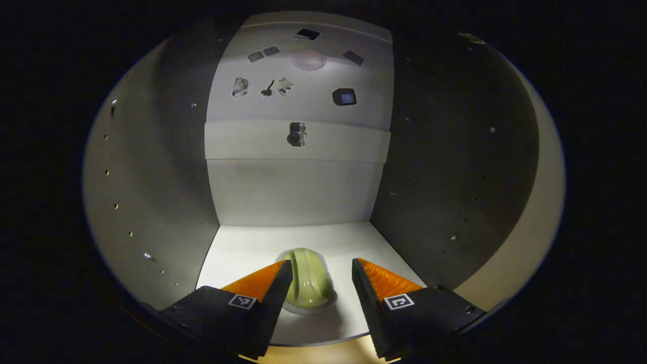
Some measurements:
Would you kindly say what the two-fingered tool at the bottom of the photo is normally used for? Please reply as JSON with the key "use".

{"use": "grasping and holding objects"}

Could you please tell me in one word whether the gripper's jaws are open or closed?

Open

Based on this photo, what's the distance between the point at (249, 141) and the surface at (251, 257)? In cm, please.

approx 24.3 centimeters

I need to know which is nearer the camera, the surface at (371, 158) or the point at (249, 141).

The point at (249, 141) is nearer the lens.

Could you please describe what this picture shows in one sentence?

A wide-angle view shows a gripper with orange-lined fingers around a rounded, pale green object on a white surface, with dark walls on both sides and a pale panel behind.

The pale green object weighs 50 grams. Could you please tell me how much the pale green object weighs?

The pale green object weighs 50 grams.

